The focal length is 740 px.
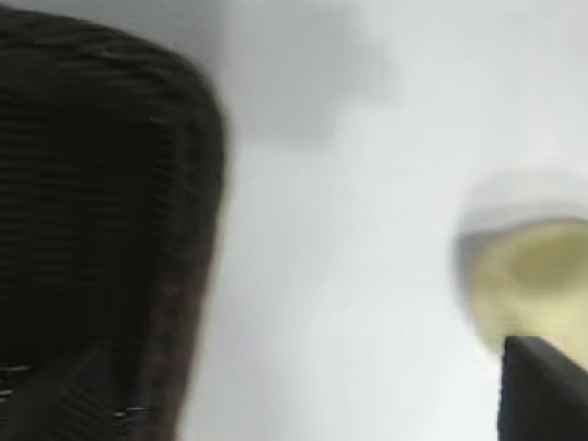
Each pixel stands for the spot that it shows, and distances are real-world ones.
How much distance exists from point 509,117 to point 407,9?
0.059 metres

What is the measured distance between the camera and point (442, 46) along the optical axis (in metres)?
0.292

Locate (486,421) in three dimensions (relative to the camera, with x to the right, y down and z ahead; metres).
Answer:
(0.080, 0.084, 0.311)

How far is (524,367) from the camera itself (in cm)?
10.9

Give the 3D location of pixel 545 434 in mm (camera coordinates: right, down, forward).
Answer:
(35, 29, 103)

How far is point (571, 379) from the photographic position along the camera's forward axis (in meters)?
0.101

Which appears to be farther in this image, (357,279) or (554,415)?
(357,279)

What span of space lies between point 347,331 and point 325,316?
11 millimetres

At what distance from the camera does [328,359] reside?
316 mm

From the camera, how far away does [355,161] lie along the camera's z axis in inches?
11.94

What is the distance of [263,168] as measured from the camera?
309mm

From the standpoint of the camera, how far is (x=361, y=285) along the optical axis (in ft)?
1.014

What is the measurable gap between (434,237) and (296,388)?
0.088 metres

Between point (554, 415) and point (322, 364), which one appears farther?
point (322, 364)

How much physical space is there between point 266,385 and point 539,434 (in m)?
0.223

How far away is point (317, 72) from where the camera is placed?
11.81 inches

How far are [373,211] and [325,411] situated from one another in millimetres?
89

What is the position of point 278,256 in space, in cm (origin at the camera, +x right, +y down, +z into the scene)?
(-0.7, 1.5, 31.2)

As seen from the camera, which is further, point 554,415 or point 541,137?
point 541,137

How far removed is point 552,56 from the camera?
28.7 centimetres

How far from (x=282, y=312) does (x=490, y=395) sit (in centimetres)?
9.2
